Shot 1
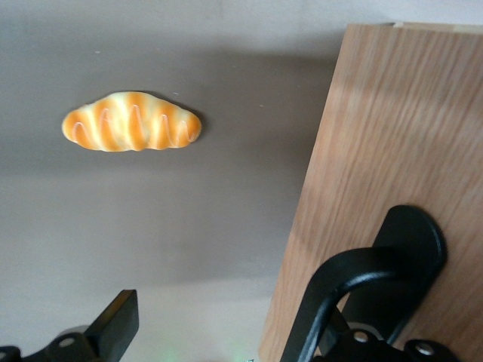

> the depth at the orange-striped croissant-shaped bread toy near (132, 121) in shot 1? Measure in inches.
11.4
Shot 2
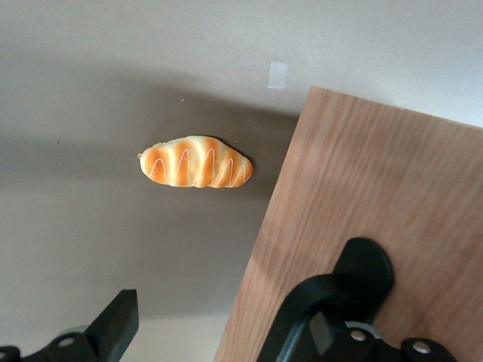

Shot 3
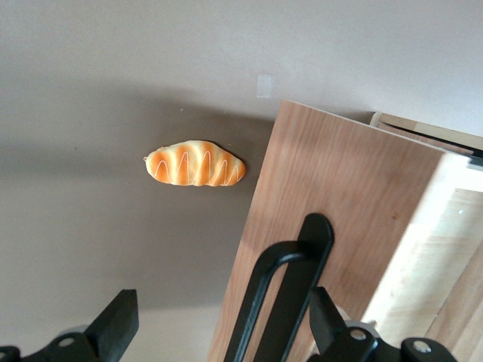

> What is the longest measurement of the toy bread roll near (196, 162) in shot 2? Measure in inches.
5.3
